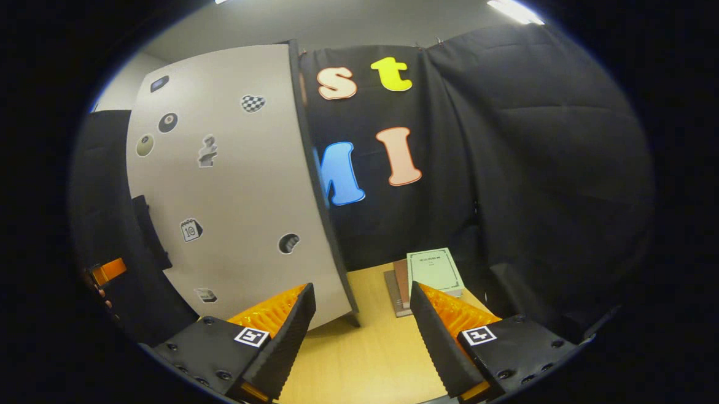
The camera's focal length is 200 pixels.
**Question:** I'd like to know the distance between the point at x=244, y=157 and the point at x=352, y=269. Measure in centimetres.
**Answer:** Approx. 80.1 cm

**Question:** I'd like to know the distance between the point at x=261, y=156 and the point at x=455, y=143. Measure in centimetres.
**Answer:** Approx. 90.2 cm

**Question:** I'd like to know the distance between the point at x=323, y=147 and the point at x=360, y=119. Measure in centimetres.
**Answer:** Approx. 23.6 cm

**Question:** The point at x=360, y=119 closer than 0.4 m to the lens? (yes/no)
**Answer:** No

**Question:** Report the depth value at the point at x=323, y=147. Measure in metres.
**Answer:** Approx. 0.818 m

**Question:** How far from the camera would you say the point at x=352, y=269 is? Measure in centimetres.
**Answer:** Approx. 92.0 cm

